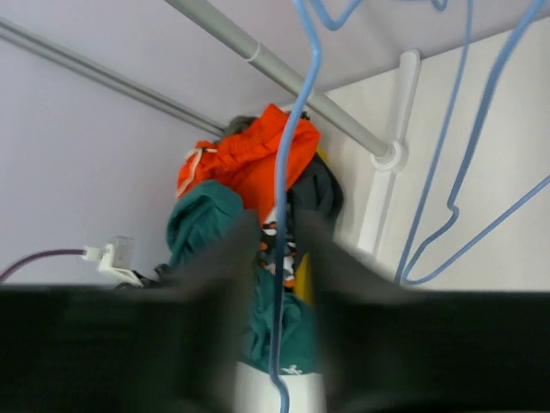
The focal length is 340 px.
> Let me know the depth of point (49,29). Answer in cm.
Roughly 62.6 cm from the viewpoint.
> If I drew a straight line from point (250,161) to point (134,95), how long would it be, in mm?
Approximately 371 mm.
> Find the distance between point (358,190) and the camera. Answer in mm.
Somewhere near 621 mm.
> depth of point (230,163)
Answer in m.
About 0.615 m.
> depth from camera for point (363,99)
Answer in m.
0.673 m, roughly.
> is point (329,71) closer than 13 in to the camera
No.
